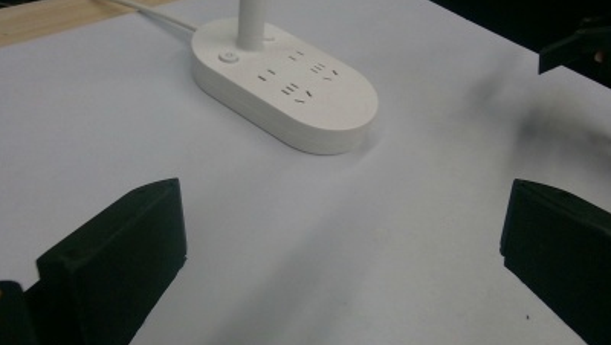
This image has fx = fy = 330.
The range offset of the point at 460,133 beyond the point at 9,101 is 3.4 inches.
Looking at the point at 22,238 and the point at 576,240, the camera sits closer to the point at 576,240.
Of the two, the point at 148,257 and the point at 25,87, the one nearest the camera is the point at 148,257.
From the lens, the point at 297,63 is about 11.7 inches away.
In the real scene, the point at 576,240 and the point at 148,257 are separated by 3.6 inches, point to point.
